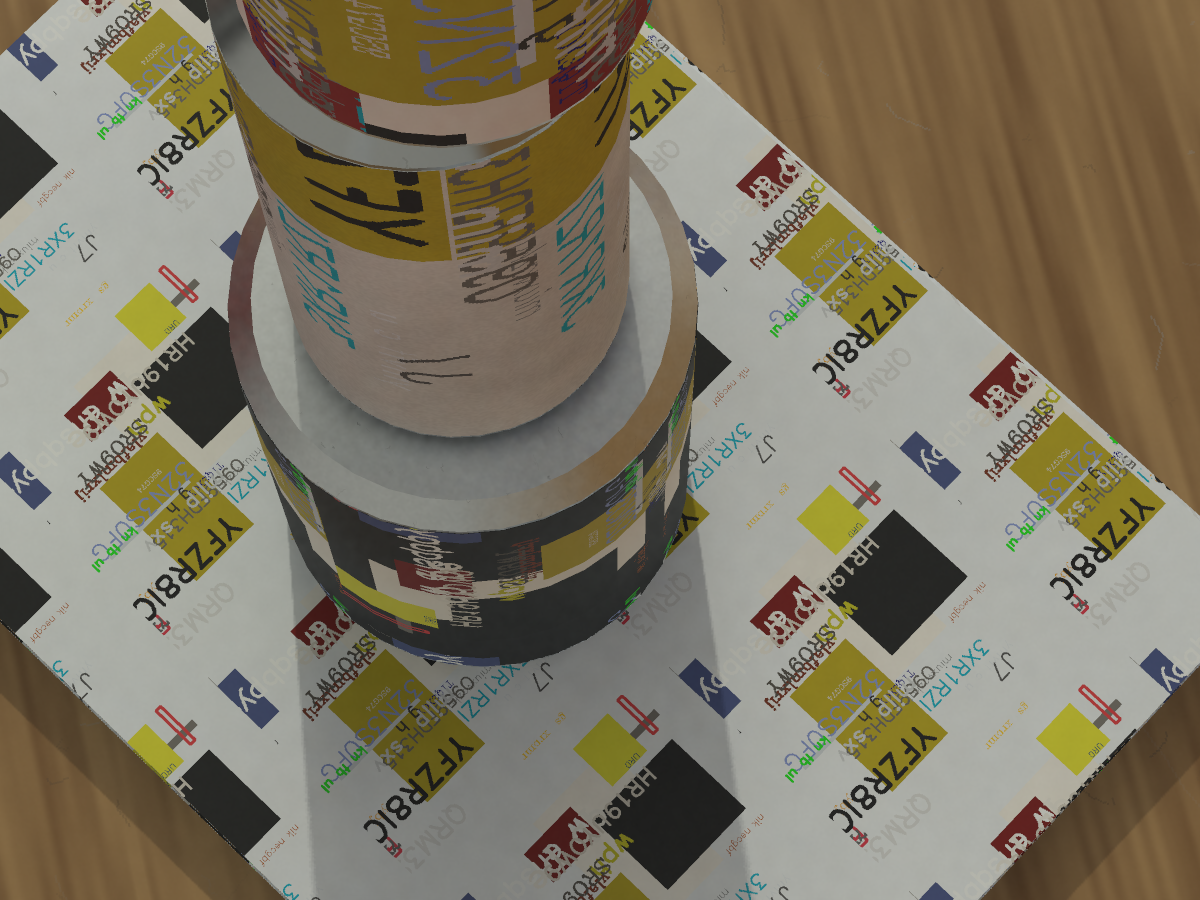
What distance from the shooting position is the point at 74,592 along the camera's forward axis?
0.712 meters

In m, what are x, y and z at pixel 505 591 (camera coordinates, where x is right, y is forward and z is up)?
(-0.016, 0.647, -0.023)

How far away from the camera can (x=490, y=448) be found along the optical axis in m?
0.605

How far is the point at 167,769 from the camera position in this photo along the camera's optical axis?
2.308ft

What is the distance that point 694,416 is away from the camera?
0.720 metres

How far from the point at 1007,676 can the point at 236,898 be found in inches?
5.71

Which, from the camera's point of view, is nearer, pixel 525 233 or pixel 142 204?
pixel 525 233

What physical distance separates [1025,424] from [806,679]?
6.3cm

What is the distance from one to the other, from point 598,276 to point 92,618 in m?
0.185

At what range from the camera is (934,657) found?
2.323ft

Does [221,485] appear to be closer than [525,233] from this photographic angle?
No

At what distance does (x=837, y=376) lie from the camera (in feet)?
2.368

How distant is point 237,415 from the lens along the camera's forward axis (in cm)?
72.0

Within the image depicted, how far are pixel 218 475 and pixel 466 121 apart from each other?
0.264m

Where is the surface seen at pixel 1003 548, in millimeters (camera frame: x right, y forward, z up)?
(74, 713, -18)

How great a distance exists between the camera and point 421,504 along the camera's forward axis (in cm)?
60.3

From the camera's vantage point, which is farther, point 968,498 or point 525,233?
point 968,498

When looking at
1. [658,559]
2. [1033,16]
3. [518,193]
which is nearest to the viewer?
[518,193]

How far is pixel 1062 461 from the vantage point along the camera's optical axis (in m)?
0.717

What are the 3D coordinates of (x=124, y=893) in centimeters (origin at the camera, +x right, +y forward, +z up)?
(-8.6, 70.7, -8.0)

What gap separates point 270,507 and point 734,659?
0.089 meters

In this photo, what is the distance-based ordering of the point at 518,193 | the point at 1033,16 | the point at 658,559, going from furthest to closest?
the point at 1033,16
the point at 658,559
the point at 518,193

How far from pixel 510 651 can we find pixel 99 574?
79mm
